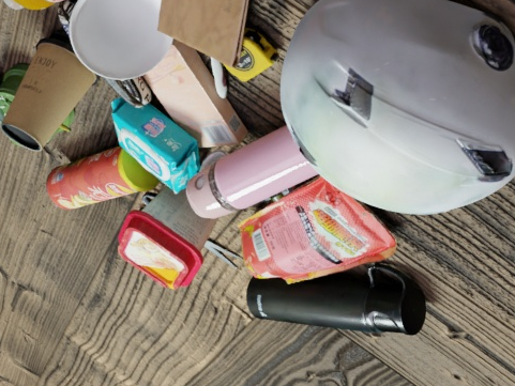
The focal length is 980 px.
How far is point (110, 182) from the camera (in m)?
1.355
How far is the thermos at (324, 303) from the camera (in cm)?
129.0
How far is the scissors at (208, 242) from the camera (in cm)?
142.5
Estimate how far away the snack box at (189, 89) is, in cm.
117.9
